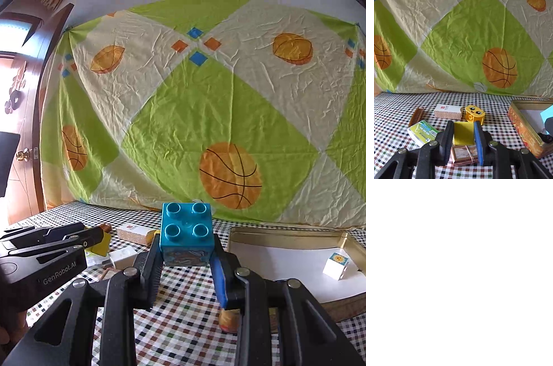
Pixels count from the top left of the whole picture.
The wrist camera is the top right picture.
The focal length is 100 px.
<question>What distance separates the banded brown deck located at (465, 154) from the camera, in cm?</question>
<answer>16.2 cm</answer>
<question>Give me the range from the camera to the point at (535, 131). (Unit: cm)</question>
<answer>16.9 cm</answer>
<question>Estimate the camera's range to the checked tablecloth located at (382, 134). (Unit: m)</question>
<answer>0.191 m</answer>
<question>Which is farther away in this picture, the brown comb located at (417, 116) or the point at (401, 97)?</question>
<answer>The point at (401, 97)</answer>
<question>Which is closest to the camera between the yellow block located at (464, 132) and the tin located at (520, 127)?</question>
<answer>The yellow block</answer>
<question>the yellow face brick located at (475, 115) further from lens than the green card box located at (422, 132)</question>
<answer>Yes</answer>
